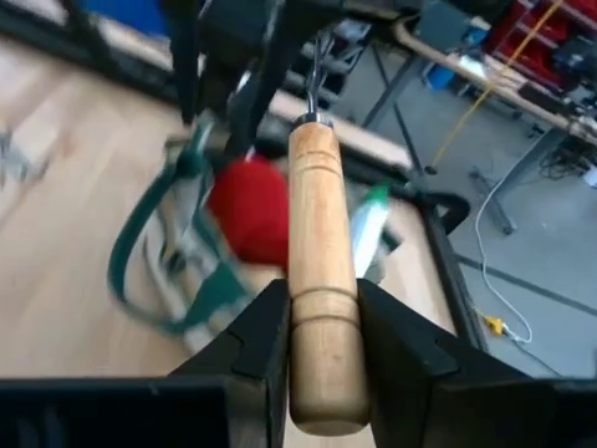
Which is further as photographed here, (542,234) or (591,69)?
(591,69)

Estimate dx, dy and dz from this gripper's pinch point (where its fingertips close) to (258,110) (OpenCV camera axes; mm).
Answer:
(-28, -83, 116)

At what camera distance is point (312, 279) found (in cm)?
9.5

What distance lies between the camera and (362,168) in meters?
0.638

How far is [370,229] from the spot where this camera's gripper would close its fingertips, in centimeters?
16.3

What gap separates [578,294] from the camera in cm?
263.4

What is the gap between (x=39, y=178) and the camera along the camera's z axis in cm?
36.8

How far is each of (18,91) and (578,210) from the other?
169.99 inches

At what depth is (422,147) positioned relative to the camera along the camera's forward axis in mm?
3044

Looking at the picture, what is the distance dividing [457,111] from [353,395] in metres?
4.455

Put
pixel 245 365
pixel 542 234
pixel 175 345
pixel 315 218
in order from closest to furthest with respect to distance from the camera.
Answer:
pixel 245 365 → pixel 315 218 → pixel 175 345 → pixel 542 234

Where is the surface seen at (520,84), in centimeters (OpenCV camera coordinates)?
(119.2, -75.3, 222.3)

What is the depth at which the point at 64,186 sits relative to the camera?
37.6 centimetres

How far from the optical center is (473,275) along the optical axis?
224.0 cm

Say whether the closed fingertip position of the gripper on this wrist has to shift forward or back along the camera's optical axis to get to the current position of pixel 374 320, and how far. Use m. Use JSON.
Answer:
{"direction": "back", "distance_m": 0.027}

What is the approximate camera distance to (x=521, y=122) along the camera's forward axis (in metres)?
4.751

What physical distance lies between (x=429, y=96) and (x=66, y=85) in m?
3.996

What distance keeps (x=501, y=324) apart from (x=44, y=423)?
2306 millimetres

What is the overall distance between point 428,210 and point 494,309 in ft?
5.695

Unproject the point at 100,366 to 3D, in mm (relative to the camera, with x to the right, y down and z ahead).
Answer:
(-144, 104, 284)

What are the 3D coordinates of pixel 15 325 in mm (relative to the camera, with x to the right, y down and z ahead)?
(-202, 73, 276)

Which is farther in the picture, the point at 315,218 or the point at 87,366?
the point at 87,366

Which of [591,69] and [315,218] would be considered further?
[591,69]

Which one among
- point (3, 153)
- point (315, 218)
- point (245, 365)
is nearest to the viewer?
point (245, 365)

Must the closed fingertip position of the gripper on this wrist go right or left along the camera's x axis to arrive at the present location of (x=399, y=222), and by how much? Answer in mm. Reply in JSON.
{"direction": "right", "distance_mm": 145}

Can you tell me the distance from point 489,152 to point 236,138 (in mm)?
3781

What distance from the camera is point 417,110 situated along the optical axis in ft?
11.731
